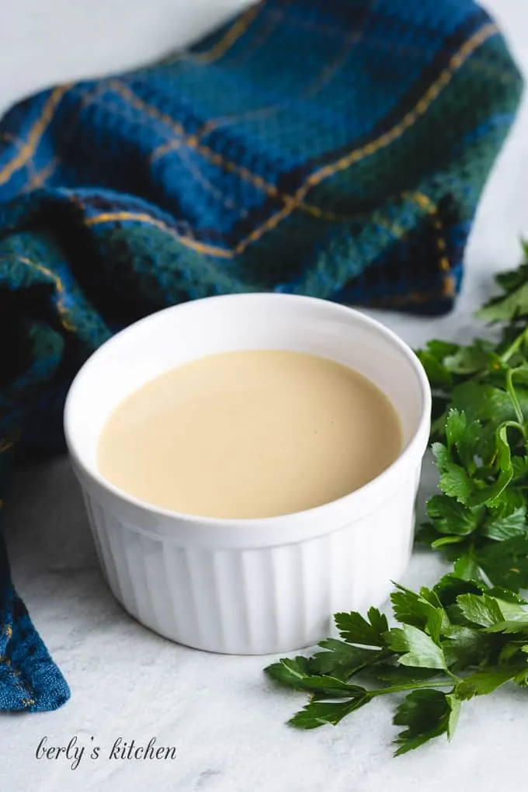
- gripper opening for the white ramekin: 87 mm
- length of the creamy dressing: 77 mm
